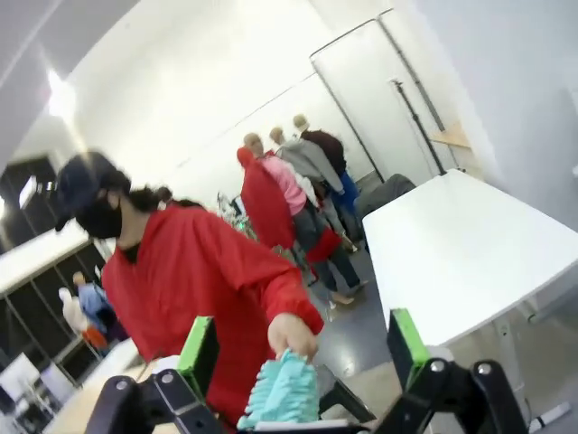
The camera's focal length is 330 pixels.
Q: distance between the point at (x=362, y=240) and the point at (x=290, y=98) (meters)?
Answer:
2.956
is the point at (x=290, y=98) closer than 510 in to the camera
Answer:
yes
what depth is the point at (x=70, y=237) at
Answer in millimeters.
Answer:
5779
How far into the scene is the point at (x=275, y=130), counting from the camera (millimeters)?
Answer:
3352
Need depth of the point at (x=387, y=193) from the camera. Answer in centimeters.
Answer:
236.9
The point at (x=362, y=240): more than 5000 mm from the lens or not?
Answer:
no
